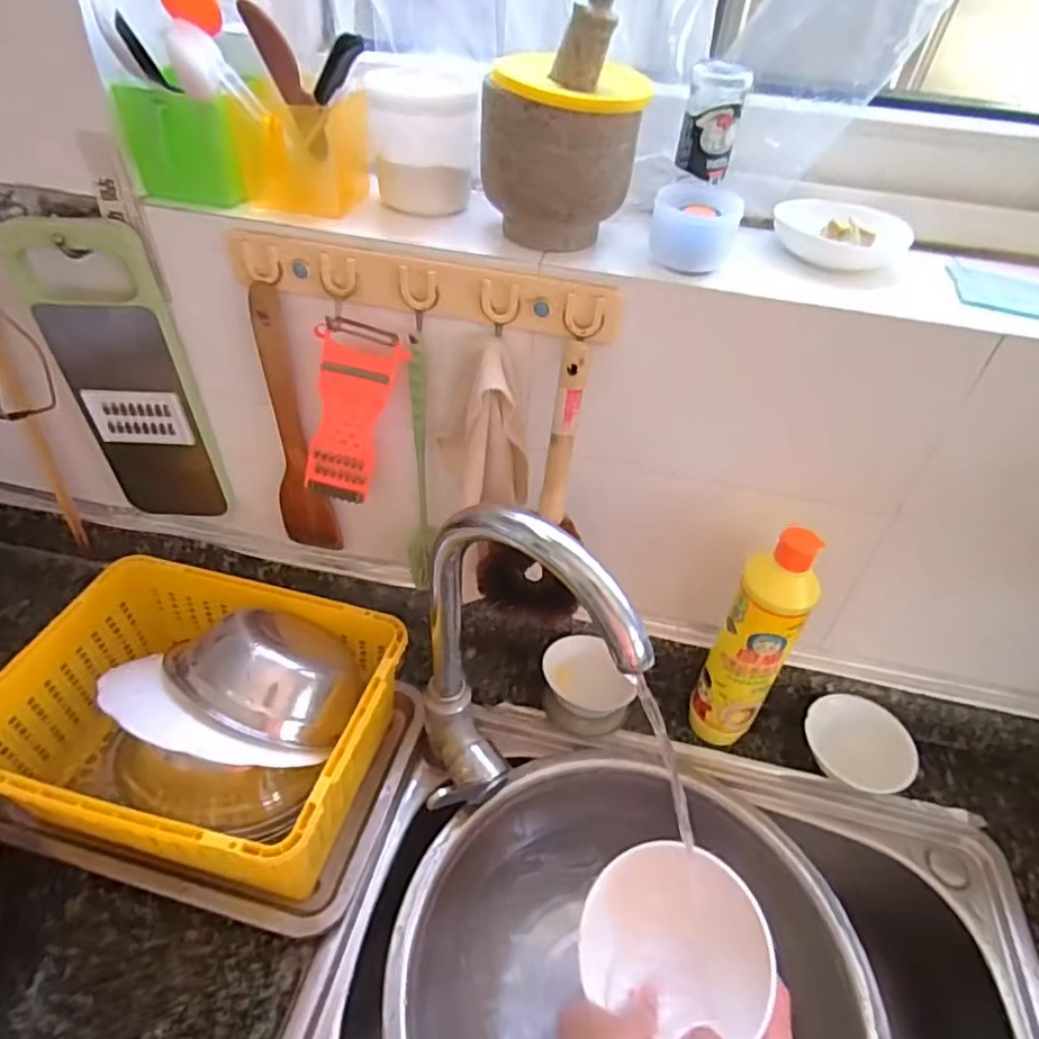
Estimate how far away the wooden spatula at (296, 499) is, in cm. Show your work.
Endpoints: (249, 286), (317, 547)
Physical size ~ 24.0 cm
Size in pixels = sqrt((317 - 249)**2 + (547 - 286)**2) = 270 px
Focal length ~ 660 px
Distance = focal length * physical size / size in pixels = 660 * 24.0 / 270 = 58.7 cm
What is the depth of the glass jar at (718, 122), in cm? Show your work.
Endpoints: (727, 62), (694, 177)
Physical size ~ 8.4 cm
Size in pixels = sqrt((727 - 694)**2 + (177 - 62)**2) = 120 px
Distance = focal length * physical size / size in pixels = 660 * 8.4 / 120 = 46.2 cm
